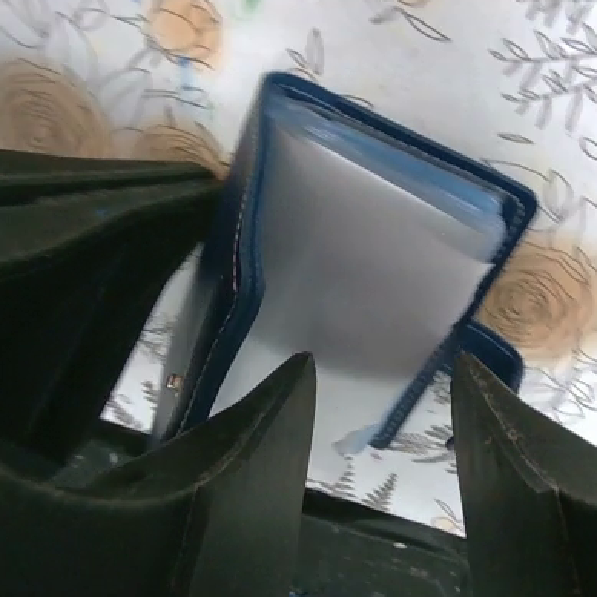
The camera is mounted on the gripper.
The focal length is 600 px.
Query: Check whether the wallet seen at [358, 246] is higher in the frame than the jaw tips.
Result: yes
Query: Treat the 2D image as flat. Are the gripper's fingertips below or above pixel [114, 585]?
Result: above
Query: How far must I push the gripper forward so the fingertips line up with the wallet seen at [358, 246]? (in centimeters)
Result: ~2.6 cm
